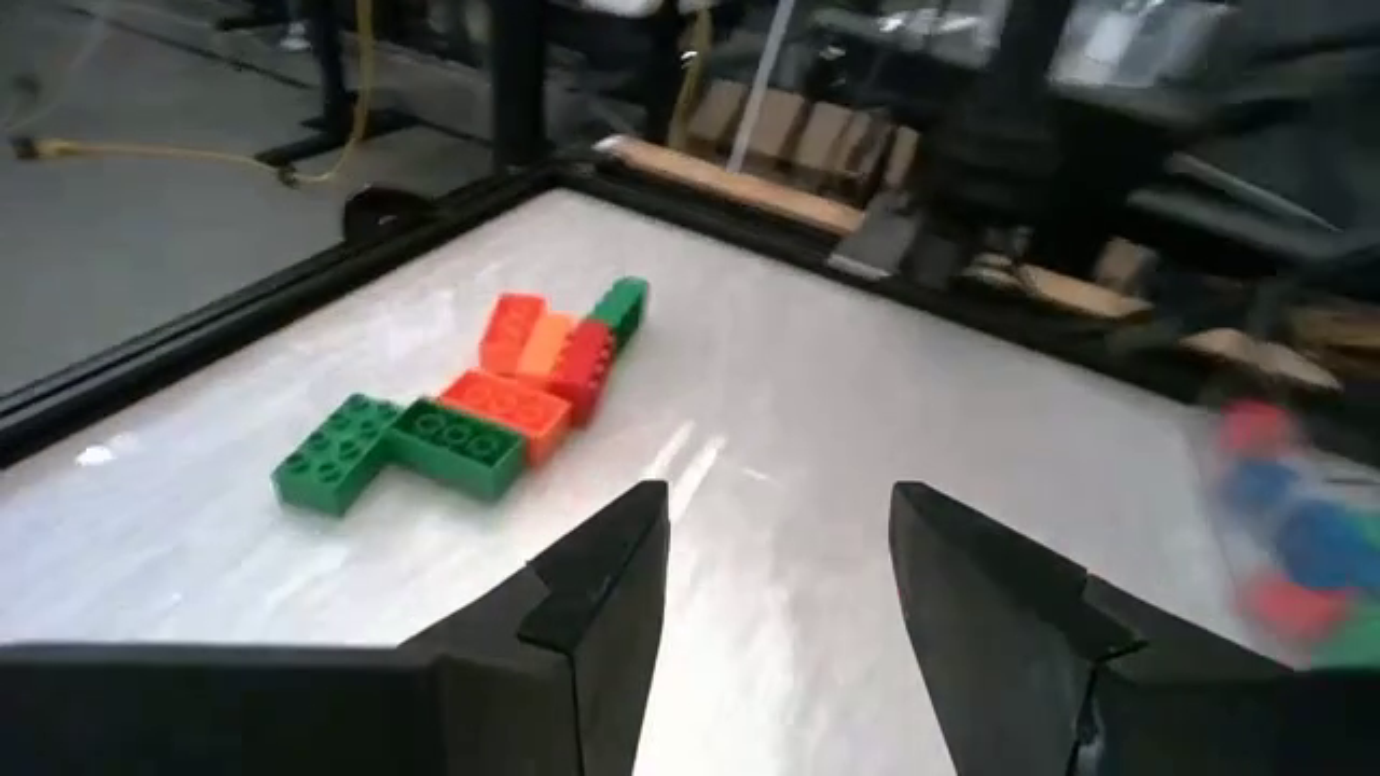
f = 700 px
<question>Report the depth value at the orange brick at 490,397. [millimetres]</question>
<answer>381 millimetres</answer>
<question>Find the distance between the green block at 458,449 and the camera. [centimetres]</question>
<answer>35.0 centimetres</answer>
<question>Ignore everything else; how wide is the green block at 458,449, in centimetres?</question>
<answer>3.6 centimetres</answer>
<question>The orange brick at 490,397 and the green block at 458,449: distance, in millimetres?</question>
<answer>41 millimetres</answer>
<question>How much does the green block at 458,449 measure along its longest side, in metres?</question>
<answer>0.069 metres</answer>
